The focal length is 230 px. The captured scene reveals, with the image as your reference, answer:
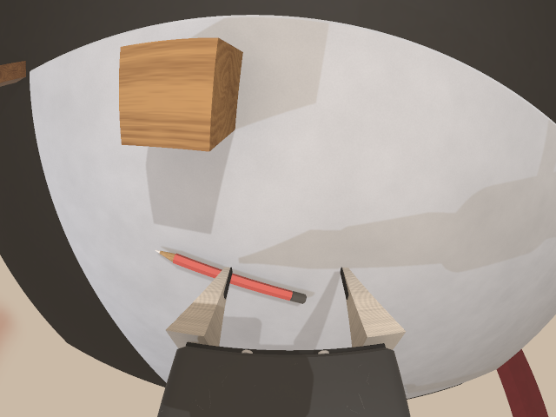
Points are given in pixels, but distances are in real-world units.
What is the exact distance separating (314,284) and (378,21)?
95.1 cm

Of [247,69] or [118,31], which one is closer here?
[247,69]

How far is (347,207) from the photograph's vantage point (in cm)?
13.5

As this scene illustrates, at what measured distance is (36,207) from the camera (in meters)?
1.189

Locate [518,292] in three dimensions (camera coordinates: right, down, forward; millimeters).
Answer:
(321, 112, 180)

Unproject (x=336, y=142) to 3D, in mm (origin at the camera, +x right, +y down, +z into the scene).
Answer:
(30, -35, 116)

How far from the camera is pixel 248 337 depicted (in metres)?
0.218

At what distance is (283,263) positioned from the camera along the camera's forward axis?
0.160 metres

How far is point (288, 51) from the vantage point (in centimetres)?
9.5

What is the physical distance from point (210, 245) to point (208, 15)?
3.056 feet

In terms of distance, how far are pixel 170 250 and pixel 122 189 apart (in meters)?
0.057

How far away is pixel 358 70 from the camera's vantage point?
97 millimetres

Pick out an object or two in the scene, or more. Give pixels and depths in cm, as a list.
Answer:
- block (178,93): 7.0 cm
- pencil (235,278): 16.3 cm

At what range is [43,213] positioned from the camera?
3.977 feet

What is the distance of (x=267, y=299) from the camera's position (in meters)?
0.182

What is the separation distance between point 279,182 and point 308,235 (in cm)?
4.1

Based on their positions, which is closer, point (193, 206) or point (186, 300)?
point (193, 206)

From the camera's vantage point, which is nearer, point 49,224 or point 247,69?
point 247,69
